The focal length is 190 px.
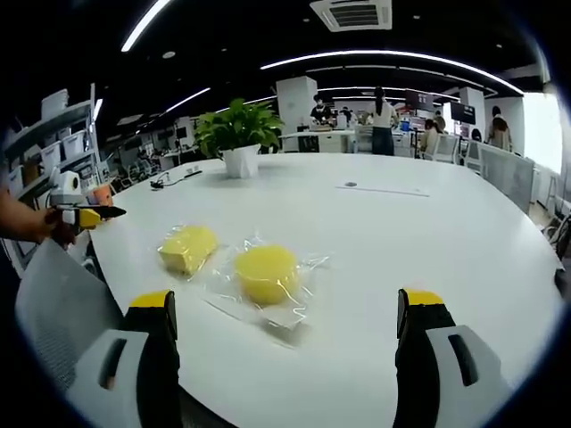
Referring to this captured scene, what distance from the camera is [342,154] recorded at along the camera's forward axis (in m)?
1.00

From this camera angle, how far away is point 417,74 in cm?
315.6

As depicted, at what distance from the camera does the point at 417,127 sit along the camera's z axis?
2.34m

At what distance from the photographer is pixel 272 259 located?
0.749 feet

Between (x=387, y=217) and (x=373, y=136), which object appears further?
(x=373, y=136)

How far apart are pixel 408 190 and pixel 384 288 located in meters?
0.39

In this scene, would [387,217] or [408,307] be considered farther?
[387,217]

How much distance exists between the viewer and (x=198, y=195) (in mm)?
629

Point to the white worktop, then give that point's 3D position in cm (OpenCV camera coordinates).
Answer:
[428, 232], at (27.5, 4.3, 28.8)

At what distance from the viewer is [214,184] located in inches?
29.05

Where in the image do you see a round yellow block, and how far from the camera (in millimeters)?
(267, 272), 210 millimeters

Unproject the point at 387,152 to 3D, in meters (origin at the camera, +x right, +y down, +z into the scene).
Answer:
(1.480, -0.842, 2.394)

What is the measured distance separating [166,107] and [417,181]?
21.152 feet

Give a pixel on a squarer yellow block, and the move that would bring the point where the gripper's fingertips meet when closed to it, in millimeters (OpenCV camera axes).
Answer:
(186,248), offset (-170, 5, 137)

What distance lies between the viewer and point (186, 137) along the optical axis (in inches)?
188.54

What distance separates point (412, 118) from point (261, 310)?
11.249 feet

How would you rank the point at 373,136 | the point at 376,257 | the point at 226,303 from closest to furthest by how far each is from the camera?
the point at 226,303
the point at 376,257
the point at 373,136

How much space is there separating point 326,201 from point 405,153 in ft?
9.35

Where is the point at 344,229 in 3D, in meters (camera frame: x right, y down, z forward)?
(0.109, 0.037, 0.342)

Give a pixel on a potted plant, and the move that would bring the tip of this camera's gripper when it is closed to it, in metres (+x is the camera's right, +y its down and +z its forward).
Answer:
[237, 144], offset (-0.205, -0.315, 0.563)

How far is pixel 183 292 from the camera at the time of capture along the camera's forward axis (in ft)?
0.76
